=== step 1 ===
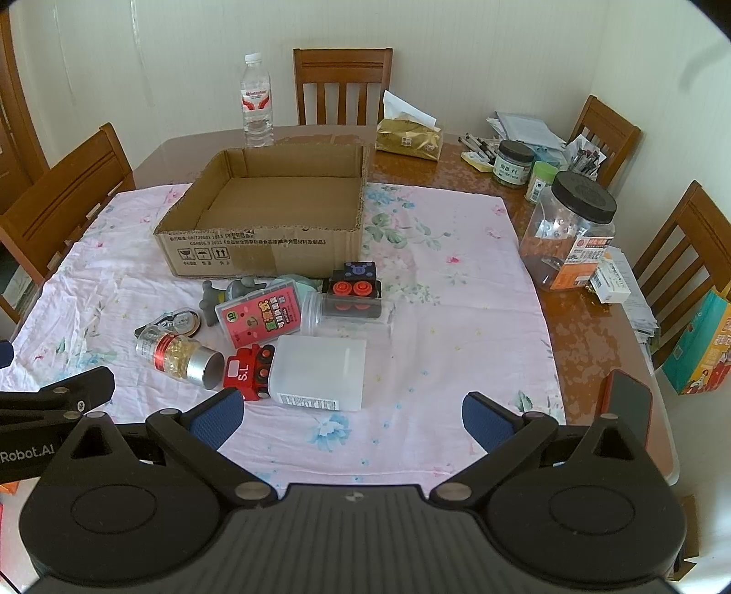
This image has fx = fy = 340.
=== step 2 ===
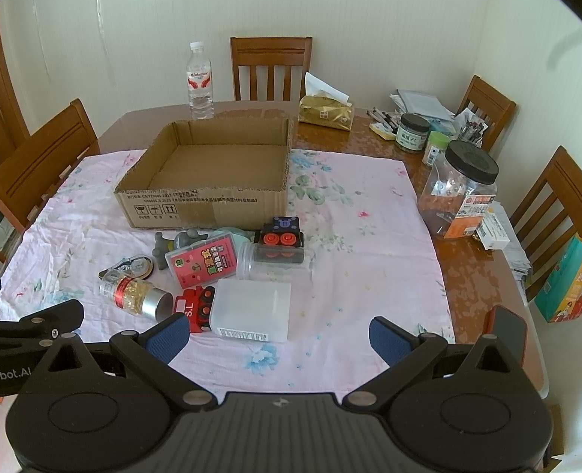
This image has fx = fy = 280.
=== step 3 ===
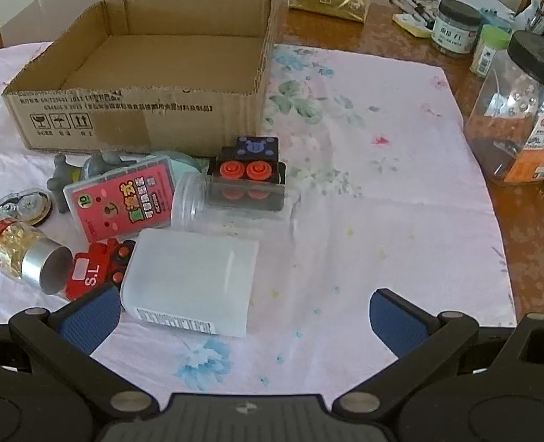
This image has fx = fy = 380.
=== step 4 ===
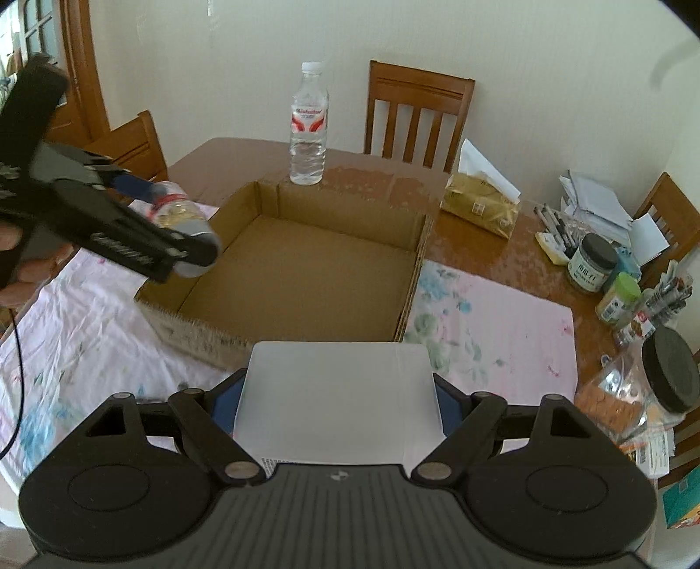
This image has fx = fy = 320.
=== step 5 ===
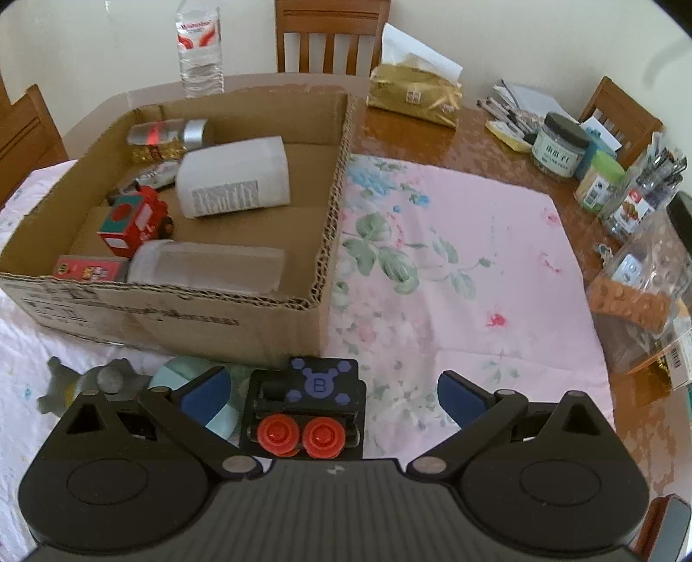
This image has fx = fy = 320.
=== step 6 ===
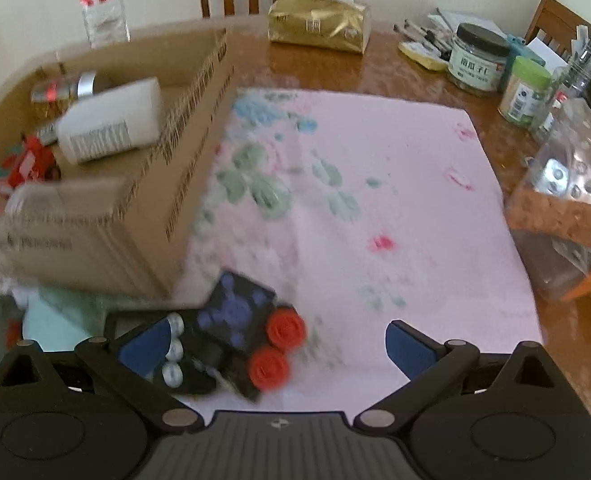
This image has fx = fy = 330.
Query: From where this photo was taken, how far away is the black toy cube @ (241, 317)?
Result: 14.2 centimetres
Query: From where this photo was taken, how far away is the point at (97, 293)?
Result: 17.8 centimetres
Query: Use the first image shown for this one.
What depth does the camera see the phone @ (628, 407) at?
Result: 29.1 centimetres
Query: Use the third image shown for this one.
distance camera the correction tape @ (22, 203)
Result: 30.3 centimetres
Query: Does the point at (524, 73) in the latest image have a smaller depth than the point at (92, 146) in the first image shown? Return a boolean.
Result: True
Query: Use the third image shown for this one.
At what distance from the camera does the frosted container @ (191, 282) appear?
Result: 24.7 centimetres
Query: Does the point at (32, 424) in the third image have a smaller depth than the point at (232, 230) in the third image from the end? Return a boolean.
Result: True
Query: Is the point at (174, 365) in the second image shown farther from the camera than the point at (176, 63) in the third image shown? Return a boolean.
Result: False
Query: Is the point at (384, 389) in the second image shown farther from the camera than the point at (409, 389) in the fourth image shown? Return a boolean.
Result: False
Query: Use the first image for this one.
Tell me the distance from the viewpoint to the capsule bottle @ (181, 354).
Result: 29.8 centimetres
